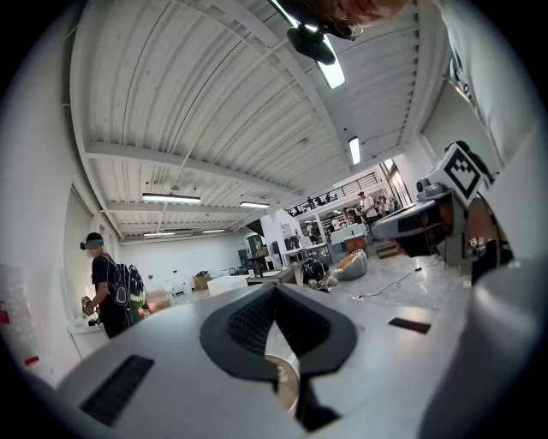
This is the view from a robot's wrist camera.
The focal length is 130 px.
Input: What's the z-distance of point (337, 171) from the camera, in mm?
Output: Around 4054 millimetres.
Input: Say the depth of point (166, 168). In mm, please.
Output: Approximately 1858 millimetres.
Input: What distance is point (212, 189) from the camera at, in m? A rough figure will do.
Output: The camera is 3.14 metres from point (212, 189).
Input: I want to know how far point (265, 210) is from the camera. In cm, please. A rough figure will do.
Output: Roughly 628 centimetres.
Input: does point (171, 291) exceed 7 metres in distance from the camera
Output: no
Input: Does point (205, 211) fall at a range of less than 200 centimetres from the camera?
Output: no
